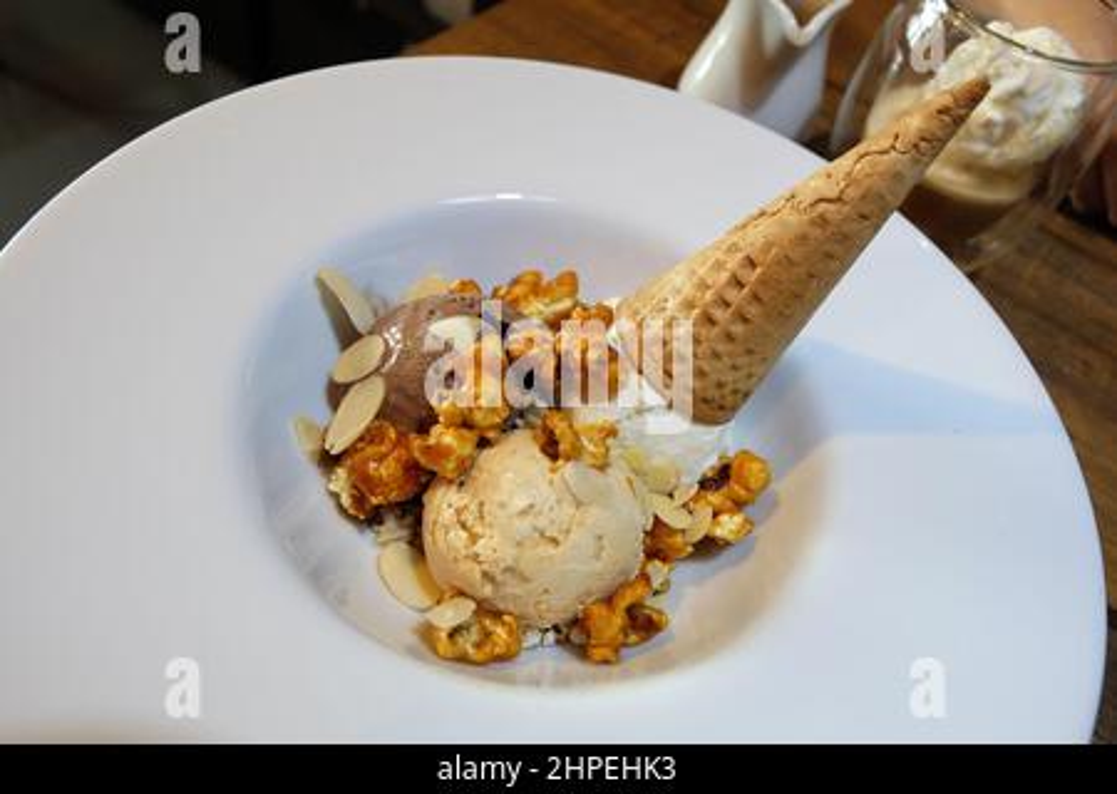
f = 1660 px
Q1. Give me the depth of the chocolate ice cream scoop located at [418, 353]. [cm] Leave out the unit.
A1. 42

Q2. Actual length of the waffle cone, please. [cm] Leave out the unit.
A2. 10

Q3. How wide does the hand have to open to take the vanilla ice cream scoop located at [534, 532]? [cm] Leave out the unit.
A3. 5

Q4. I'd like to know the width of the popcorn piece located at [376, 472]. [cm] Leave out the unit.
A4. 2

